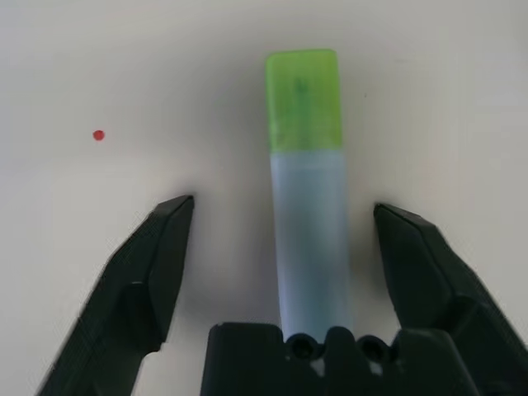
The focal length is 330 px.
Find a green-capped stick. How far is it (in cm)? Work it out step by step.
Location: (305, 181)
Edge pixels: (273, 197), (344, 193)
Size in pixels = sqrt((344 - 273)**2 + (197 - 193)**2) = 71 px
Physical size ~ 2.4 cm
Depth = focal length * physical size / size in pixels = 330 * 2.4 / 71 = 11.2 cm
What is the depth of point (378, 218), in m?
0.116
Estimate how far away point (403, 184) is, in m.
0.118
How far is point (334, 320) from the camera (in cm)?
10.9
